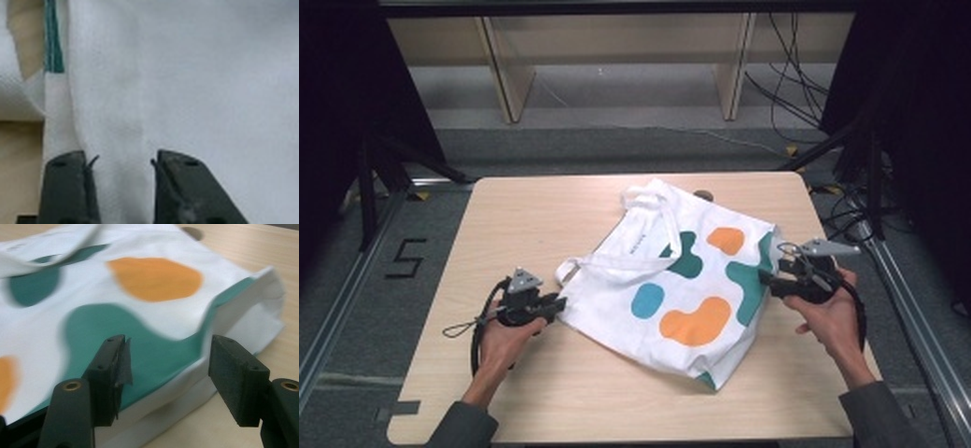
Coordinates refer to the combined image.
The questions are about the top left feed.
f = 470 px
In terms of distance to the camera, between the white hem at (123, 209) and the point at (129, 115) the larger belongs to the point at (129, 115).
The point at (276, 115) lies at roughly 17.1 centimeters from the camera.
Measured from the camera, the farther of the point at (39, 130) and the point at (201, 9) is the point at (201, 9).
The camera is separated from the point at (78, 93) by 12.5 centimeters.
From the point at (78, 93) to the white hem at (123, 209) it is 3.7 centimeters.
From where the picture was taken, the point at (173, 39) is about 17.4 centimeters away.
